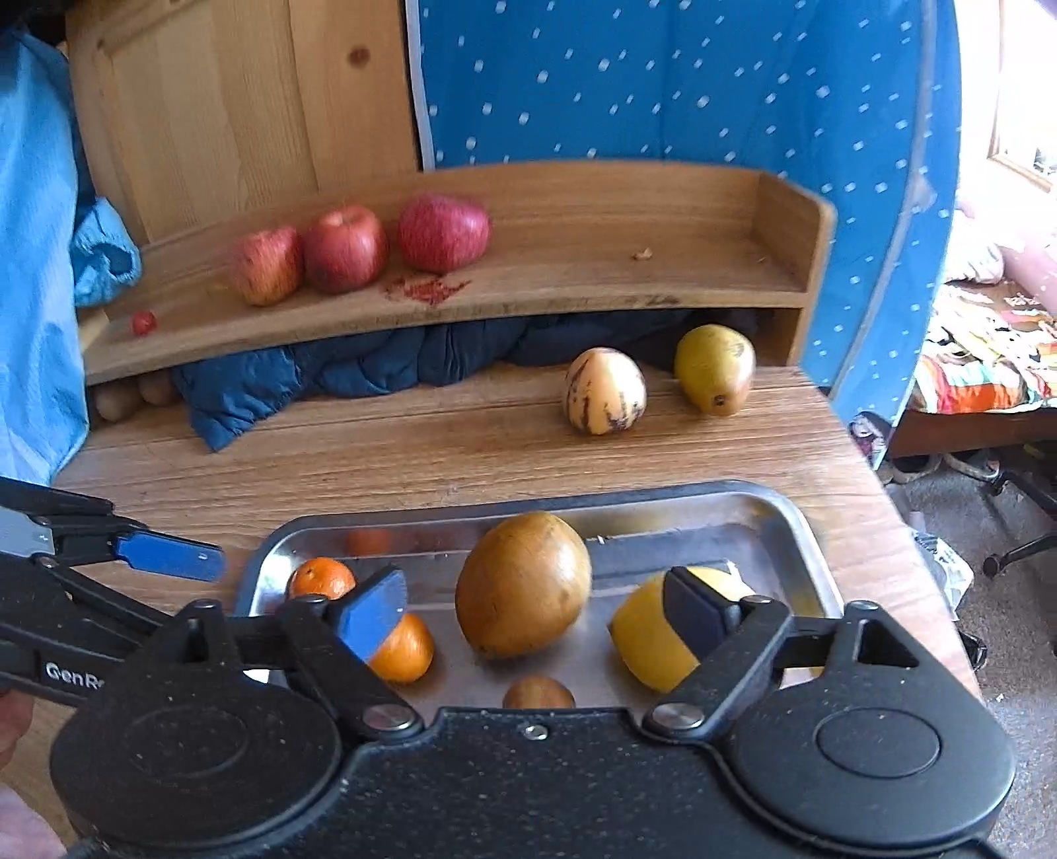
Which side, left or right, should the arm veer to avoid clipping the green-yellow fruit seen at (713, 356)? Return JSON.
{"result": "left"}

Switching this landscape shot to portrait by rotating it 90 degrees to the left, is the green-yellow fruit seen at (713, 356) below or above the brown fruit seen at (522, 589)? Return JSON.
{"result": "above"}

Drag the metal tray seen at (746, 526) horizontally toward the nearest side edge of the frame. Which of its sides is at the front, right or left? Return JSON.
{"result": "right"}

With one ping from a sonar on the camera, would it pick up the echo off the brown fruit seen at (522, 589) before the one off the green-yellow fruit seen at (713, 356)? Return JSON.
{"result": "yes"}

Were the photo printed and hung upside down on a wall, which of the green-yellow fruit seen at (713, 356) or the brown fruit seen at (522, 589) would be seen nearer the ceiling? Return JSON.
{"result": "the brown fruit"}

